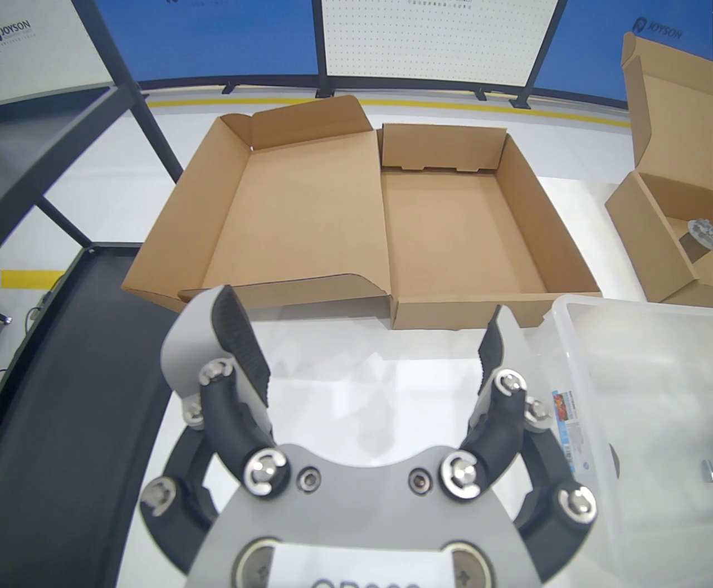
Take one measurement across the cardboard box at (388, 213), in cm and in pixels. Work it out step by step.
Real size ≈ 46.0 cm
Endpoints: (171, 195), (565, 228)
Size in pixels = sqrt((565 - 171)^2 + (228 - 195)^2) = 395 px
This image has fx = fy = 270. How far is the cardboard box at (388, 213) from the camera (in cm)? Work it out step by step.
Depth = focal length * real size / size in pixels = 270 * 46.0 / 395 = 31.4 cm
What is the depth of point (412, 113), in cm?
145.6
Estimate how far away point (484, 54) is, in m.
1.382
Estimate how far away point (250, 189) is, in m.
0.375
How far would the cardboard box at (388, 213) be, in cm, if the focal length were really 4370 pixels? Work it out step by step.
Depth = focal length * real size / size in pixels = 4370 * 46.0 / 395 = 508.9 cm
